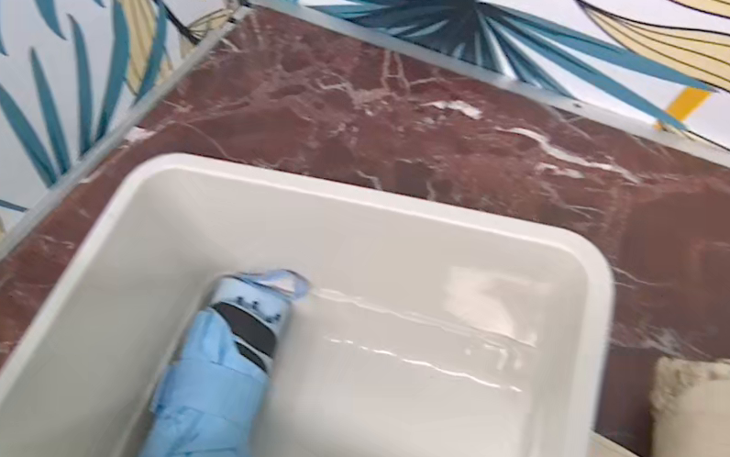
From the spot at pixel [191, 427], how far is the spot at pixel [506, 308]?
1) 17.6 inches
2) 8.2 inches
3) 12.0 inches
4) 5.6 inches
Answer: 2
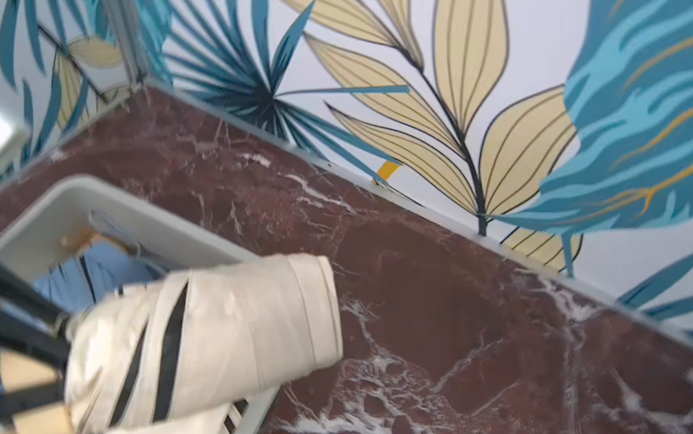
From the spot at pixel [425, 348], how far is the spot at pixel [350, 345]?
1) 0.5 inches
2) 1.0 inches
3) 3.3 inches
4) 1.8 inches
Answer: 3
